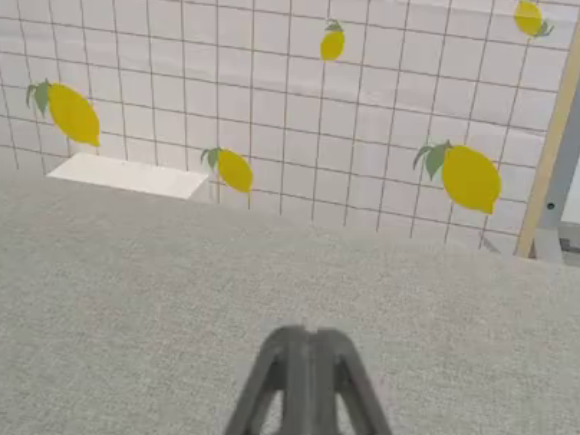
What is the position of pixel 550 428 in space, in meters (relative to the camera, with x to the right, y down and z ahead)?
(0.116, 0.094, 0.309)

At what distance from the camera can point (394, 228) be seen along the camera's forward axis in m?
0.994

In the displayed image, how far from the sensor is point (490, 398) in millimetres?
324

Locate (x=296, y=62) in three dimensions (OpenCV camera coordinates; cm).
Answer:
(0.9, -20.0, 94.2)

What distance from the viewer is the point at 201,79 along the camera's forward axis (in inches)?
38.95

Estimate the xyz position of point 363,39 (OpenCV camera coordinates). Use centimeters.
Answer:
(9.3, -22.1, 90.9)

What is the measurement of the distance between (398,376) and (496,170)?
65.3cm

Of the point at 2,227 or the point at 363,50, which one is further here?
the point at 363,50

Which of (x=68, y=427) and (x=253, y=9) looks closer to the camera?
(x=68, y=427)

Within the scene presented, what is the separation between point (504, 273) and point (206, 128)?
2.142 feet

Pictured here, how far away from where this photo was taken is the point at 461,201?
96.8 centimetres

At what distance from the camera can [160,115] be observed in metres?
1.031

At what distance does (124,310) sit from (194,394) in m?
0.075

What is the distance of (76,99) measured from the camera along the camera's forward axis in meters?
1.056

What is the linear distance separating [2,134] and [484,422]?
3.268 feet

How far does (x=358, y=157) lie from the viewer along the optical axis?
979 millimetres

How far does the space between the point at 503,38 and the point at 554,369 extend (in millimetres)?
602

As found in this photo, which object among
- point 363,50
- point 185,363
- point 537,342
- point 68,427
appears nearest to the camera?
point 68,427

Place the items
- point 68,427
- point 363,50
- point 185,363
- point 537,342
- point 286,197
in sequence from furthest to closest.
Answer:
point 286,197 → point 363,50 → point 537,342 → point 185,363 → point 68,427

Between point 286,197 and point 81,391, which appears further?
point 286,197

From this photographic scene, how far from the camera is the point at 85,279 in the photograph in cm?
39.5

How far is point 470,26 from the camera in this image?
0.868 meters

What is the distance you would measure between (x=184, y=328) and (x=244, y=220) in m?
0.137
